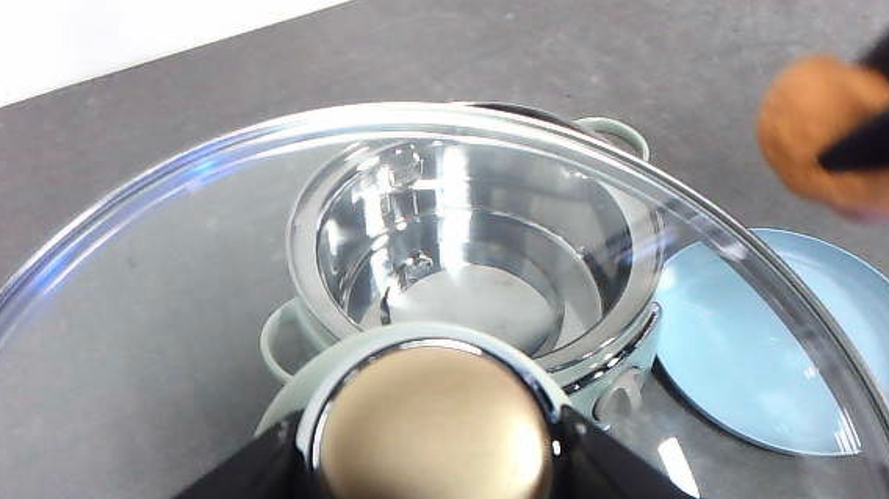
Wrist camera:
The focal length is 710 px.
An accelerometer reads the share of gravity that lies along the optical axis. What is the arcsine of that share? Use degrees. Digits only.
49
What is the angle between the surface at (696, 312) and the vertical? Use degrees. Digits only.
88
